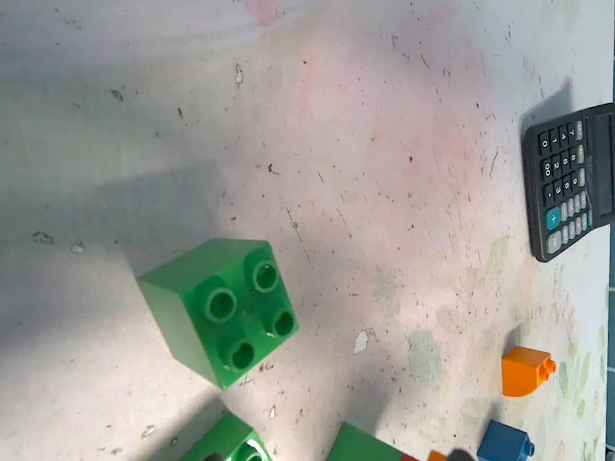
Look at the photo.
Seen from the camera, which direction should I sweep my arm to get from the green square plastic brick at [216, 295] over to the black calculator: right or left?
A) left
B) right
B) right
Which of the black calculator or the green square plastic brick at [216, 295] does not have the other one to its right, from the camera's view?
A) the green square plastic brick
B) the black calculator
B) the black calculator
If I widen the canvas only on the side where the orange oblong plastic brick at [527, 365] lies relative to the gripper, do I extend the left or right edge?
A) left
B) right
B) right
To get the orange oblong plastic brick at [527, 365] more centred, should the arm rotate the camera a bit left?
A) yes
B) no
B) no
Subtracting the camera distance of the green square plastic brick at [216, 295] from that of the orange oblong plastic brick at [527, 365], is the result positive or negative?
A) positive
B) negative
A) positive
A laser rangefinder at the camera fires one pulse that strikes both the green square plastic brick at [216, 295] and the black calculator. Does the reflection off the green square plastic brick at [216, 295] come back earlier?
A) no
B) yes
B) yes
